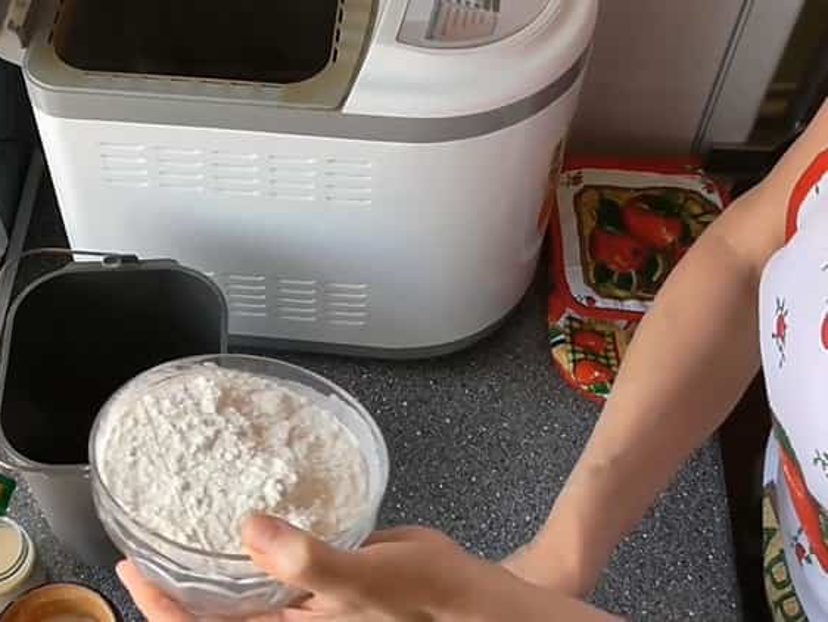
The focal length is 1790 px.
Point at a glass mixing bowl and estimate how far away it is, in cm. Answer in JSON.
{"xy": [233, 569], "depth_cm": 91.5}
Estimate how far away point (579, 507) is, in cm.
100.9
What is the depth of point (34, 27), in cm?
111.8
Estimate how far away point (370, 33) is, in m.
1.077
